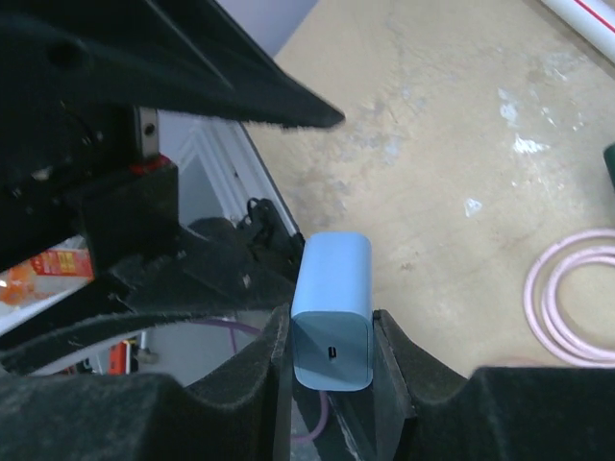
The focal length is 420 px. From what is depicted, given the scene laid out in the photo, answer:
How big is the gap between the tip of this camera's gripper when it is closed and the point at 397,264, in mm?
289

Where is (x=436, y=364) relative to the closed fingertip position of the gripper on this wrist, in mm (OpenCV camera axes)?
(17, 0, -62)

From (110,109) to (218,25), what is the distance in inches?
2.50

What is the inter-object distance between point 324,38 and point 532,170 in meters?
0.303

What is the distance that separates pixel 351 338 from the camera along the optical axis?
13.2 cm

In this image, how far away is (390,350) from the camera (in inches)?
3.71

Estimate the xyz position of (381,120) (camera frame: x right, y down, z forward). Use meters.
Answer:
(0.081, -0.119, 0.450)

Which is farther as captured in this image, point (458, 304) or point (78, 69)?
point (458, 304)

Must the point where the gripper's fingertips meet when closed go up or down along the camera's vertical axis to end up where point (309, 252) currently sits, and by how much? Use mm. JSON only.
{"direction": "up", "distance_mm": 20}

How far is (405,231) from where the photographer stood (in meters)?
0.421

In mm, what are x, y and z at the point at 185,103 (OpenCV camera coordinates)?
(-36, -38, 127)

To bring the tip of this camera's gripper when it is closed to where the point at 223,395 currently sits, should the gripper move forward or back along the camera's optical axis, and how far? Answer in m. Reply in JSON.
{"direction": "back", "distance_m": 0.077}

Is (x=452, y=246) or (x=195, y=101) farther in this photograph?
(x=452, y=246)

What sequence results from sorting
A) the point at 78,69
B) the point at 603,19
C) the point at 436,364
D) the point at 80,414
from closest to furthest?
the point at 80,414, the point at 436,364, the point at 78,69, the point at 603,19

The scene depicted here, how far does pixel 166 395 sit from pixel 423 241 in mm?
390

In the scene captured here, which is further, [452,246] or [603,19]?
[452,246]

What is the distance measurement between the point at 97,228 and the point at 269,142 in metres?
0.393

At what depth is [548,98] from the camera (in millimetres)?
342

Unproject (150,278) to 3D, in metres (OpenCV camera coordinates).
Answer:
(-0.072, 0.022, 0.198)

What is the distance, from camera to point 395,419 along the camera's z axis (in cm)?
7.0

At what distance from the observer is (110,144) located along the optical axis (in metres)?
0.189

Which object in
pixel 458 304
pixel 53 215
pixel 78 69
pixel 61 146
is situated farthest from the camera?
pixel 458 304

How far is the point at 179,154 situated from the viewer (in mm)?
686

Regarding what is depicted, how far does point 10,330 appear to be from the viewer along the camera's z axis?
0.174m

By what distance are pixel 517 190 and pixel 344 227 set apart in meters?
0.187

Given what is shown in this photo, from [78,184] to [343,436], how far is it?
0.377 metres

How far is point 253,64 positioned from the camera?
14.8 centimetres
